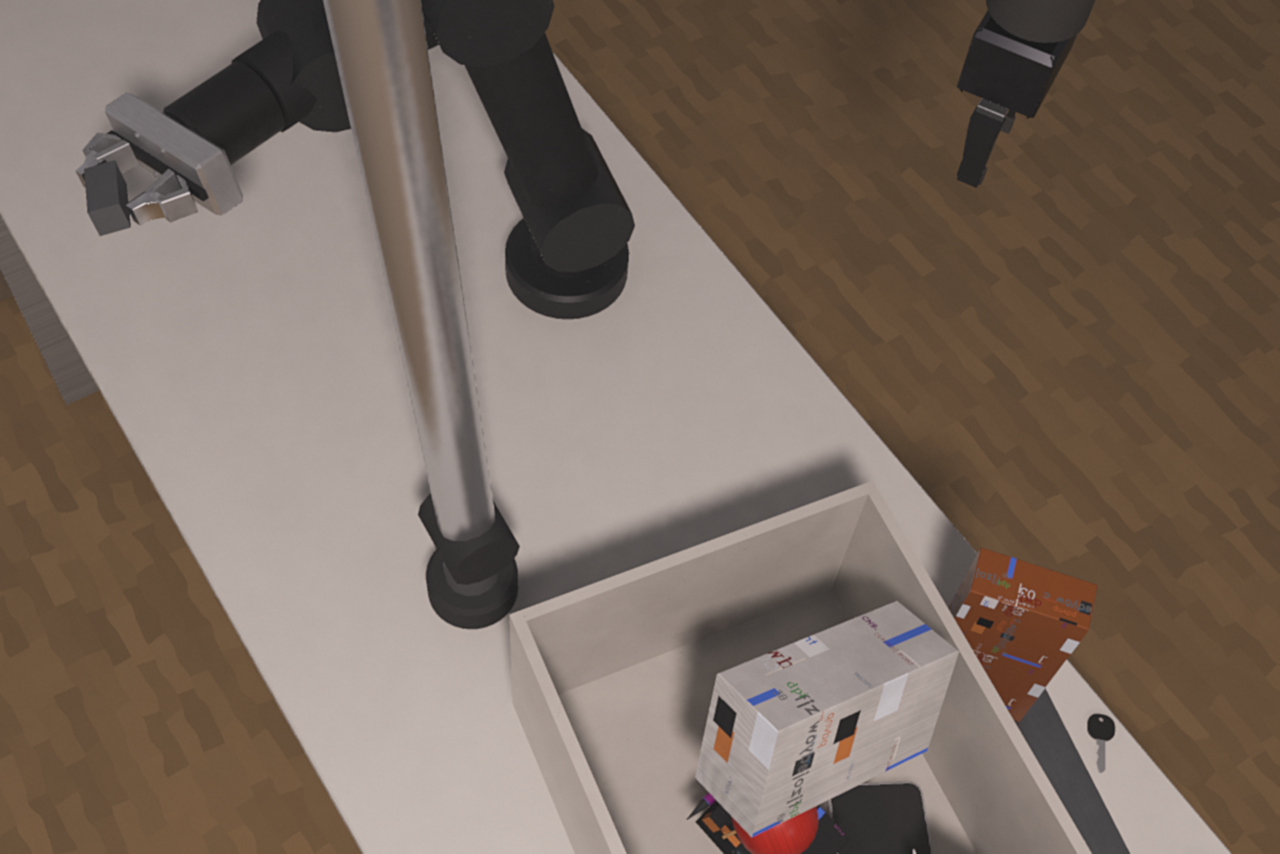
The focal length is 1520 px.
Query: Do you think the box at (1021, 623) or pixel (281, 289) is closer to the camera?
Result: The closer one is the box at (1021, 623).
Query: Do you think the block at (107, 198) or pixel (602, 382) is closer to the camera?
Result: The closer one is the block at (107, 198).
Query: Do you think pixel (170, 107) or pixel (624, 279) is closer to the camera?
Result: The closer one is pixel (170, 107).
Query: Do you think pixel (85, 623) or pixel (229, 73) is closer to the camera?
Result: The closer one is pixel (229, 73).
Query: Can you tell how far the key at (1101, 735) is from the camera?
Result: That's 1.25 m.
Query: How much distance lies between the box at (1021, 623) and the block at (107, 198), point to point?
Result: Looks like 0.75 m.
